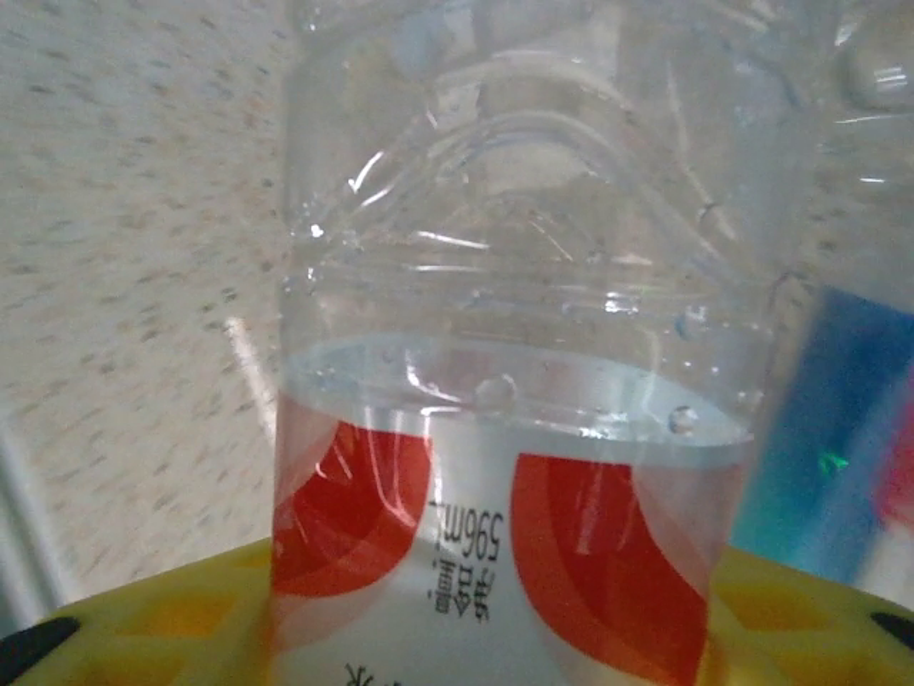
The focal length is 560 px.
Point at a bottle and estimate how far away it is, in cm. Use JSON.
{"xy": [537, 192], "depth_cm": 16.0}
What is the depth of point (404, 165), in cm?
16.1
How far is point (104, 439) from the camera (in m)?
0.170
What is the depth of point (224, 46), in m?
0.159
